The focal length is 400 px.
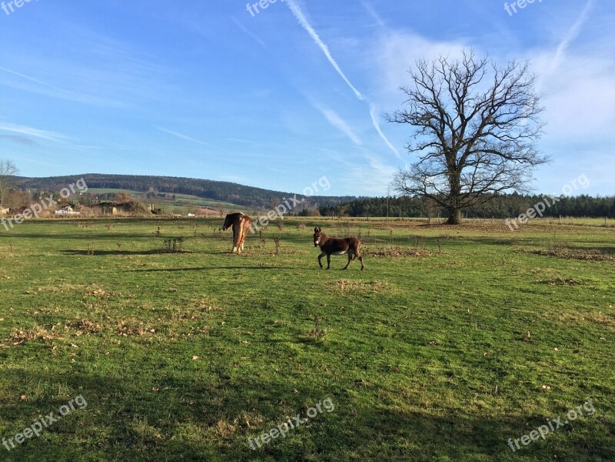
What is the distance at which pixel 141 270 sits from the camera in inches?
589

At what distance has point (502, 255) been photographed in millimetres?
20891

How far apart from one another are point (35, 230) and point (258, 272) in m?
32.7

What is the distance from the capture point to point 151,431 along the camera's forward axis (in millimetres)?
4094

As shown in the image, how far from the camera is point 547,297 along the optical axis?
1080 centimetres

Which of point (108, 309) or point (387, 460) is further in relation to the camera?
point (108, 309)

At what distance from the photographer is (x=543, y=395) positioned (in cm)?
512

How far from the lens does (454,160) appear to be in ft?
154

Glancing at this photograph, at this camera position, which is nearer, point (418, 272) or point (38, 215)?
point (418, 272)

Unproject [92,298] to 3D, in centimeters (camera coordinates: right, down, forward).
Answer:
(-536, 168, 1009)

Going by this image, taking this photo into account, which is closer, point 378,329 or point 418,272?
point 378,329

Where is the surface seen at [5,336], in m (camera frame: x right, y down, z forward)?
(-5.19, 1.82, 6.96)

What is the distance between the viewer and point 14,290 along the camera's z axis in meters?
11.0

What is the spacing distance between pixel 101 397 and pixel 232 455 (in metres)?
2.03

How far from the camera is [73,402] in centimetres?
466

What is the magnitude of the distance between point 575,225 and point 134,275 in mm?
53386

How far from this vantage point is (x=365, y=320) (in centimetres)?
839

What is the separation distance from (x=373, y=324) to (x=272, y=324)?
2.03 m

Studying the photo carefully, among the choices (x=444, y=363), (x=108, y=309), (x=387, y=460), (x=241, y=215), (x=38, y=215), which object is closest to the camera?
(x=387, y=460)

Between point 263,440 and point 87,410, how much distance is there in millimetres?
2066

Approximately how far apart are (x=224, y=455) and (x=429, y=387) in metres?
2.80

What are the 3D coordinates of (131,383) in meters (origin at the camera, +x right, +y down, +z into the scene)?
(-2.26, 1.95, 5.18)

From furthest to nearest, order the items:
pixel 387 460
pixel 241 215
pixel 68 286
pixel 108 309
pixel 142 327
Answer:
pixel 241 215 > pixel 68 286 > pixel 108 309 > pixel 142 327 > pixel 387 460
